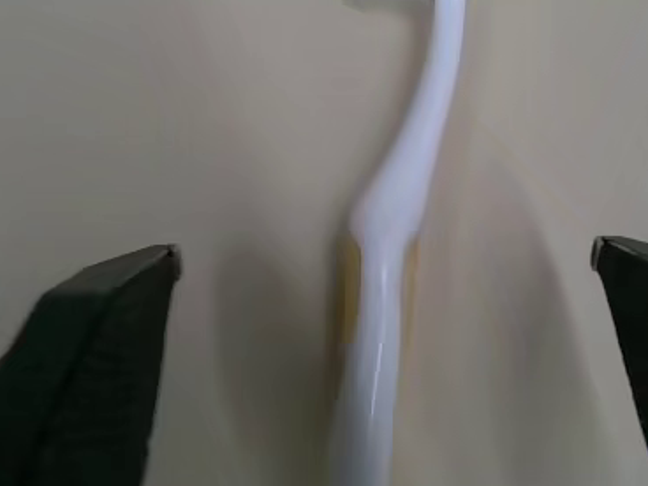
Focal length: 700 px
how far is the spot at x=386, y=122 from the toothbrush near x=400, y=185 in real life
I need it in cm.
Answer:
~1.6 cm
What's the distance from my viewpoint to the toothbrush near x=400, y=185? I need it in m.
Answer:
~0.119 m
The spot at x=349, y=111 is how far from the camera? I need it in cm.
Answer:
~13.0 cm
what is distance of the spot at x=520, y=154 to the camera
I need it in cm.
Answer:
~12.7 cm
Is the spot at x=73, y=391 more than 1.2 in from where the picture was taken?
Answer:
Yes
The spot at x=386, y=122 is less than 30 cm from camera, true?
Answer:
Yes
